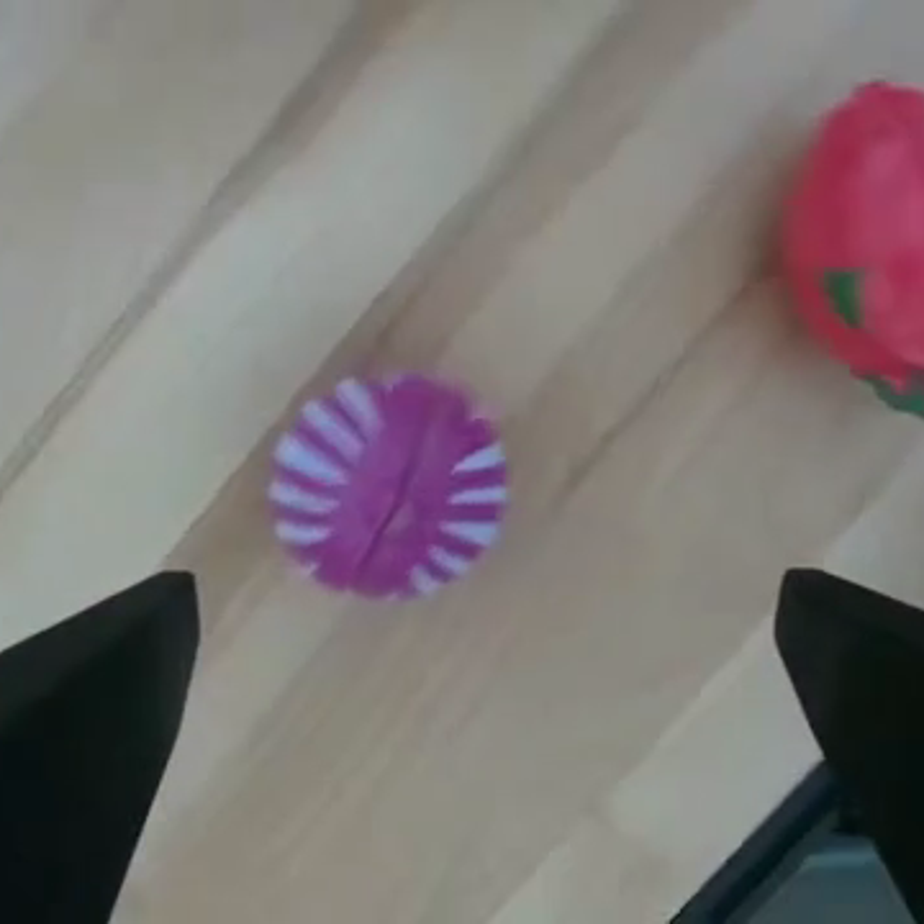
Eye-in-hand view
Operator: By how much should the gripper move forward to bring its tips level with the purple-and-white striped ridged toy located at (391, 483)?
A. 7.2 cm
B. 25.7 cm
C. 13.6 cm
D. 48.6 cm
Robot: A. 7.2 cm
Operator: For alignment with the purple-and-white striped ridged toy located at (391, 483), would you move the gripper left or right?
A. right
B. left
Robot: B. left
